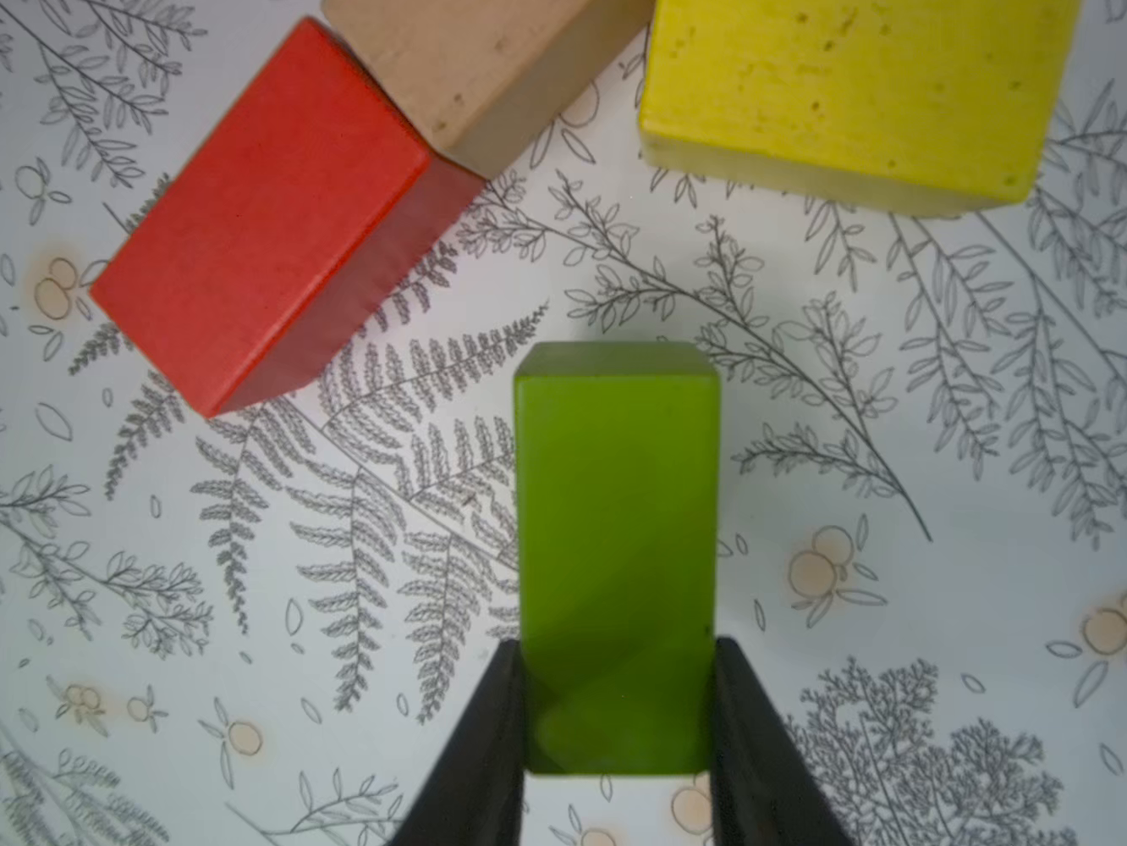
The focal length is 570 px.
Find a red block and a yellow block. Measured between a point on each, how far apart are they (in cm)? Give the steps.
Red block: pixel (310, 202), depth ≈ 9.5 cm
Yellow block: pixel (852, 72), depth ≈ 8.6 cm
Offset in the image plane ≈ 8.8 cm
Depth offset = 9.5 − 8.6 = 0.9 cm
Total distance = √(offset in the image plane² + depth offset²) = √(8.8² + 0.9²) = 8.8 cm
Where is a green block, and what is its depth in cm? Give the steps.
Location: (615, 403)
Opposite edges: (520, 558), (714, 558)
Size in pixels = 714 − 520 = 194 px
Physical size ≈ 2.9 cm
Depth = focal length × physical size ÷ size in pixels = 570 × 2.9 ÷ 194 = 8.5 cm
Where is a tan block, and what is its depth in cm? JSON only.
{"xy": [492, 1], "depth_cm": 8.9}
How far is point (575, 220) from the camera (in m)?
0.121
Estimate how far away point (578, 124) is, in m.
0.119
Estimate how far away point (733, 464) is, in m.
0.124
